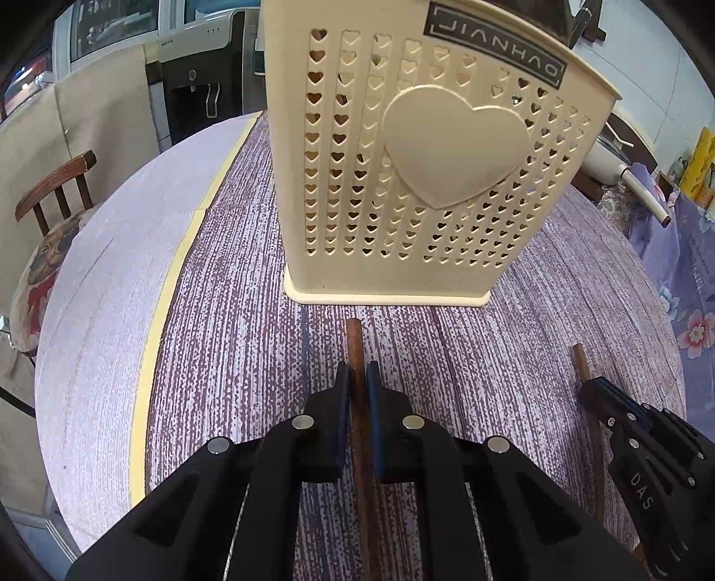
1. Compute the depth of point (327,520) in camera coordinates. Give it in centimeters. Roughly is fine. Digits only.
9
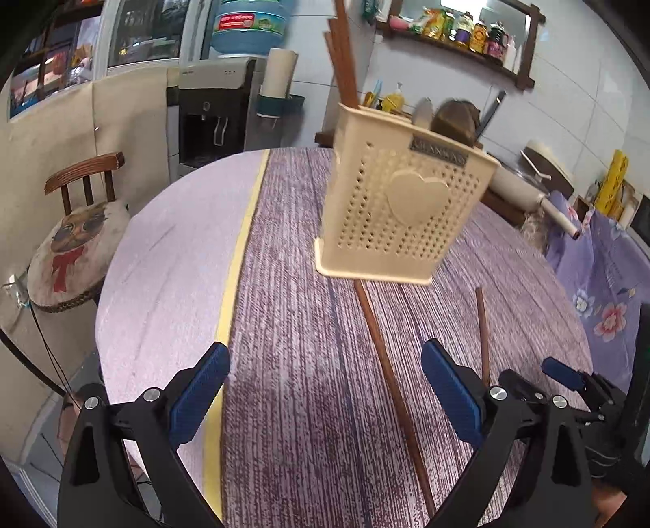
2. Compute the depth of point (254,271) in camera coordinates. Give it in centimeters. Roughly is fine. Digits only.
23
